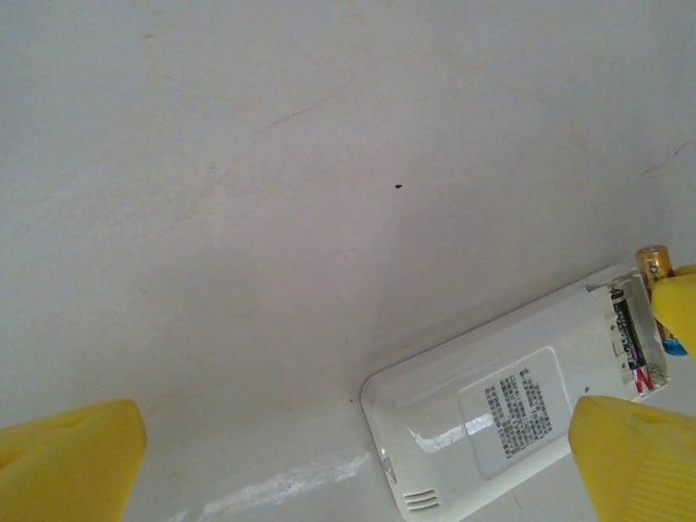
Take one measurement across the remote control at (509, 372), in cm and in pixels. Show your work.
True size: about 5.4 cm
Edge pixels: (487, 324), (552, 463)
Size in pixels = sqrt((552 - 487)^2 + (463 - 324)^2) = 153 px
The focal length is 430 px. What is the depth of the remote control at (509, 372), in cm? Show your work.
Distance = focal length * true size / size in pixels = 430 * 5.4 / 153 = 15.2 cm
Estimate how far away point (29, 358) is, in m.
0.117
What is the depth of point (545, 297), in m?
0.167
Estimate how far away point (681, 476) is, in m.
0.064
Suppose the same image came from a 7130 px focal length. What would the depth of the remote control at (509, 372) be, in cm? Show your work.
Distance = focal length * true size / size in pixels = 7130 * 5.4 / 153 = 251.6 cm
